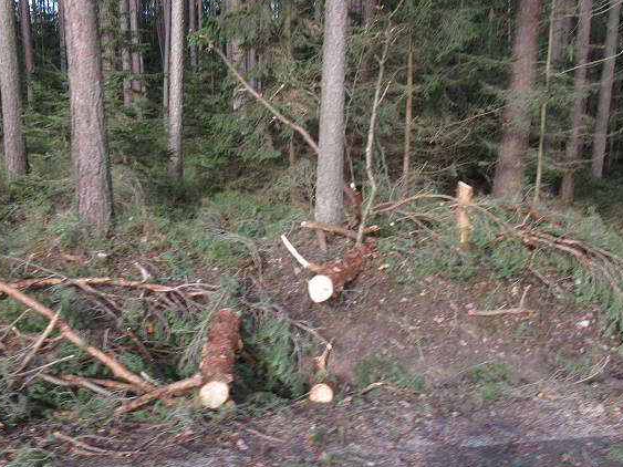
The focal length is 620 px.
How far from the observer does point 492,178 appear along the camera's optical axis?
13.3 m

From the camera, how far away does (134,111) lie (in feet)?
38.0

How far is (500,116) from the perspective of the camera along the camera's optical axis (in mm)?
12257

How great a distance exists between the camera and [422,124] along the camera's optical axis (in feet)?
40.6

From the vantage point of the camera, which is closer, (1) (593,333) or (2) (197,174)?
(1) (593,333)

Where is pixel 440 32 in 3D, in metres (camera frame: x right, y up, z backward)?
(2.35, 3.63, -11.46)

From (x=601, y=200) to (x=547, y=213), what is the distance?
8.05 m

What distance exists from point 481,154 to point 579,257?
5.43 meters

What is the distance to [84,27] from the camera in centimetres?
922

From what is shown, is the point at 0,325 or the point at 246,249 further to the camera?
the point at 246,249

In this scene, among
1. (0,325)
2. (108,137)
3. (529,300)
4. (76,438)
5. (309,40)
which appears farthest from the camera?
(309,40)

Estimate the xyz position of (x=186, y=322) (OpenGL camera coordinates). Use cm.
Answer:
(-158, -113, -777)

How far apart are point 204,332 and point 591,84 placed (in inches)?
346

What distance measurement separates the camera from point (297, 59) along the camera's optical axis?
12.2m

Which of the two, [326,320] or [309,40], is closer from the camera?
[326,320]

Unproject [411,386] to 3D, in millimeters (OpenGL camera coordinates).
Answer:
(1181, -1818, -7232)

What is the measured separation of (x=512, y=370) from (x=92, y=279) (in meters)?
5.47

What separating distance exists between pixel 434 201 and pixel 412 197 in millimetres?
719

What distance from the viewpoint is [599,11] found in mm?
9338

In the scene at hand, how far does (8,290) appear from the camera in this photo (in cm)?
745

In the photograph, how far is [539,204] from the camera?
980 cm

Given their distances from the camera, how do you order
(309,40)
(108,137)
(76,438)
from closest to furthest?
1. (76,438)
2. (108,137)
3. (309,40)

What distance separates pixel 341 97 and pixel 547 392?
203 inches
